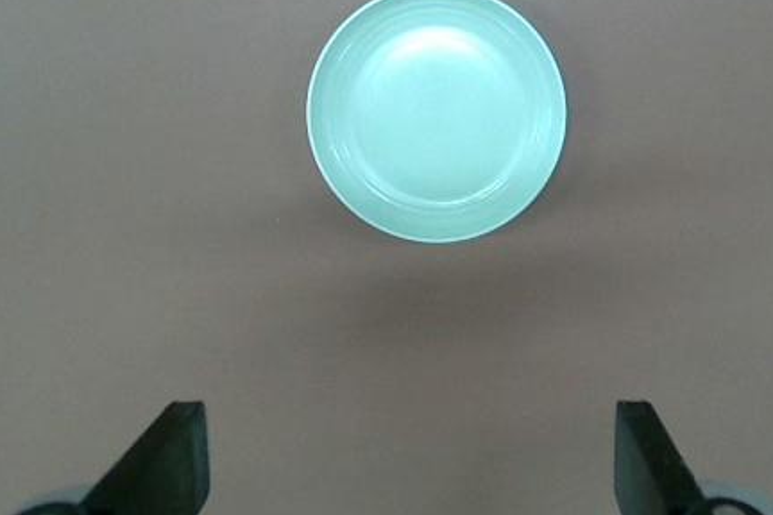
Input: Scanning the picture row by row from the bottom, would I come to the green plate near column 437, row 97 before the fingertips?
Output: no
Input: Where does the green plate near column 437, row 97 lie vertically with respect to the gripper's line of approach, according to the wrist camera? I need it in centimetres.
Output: up: 7.3 centimeters
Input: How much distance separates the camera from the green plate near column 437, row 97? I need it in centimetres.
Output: 54.7 centimeters
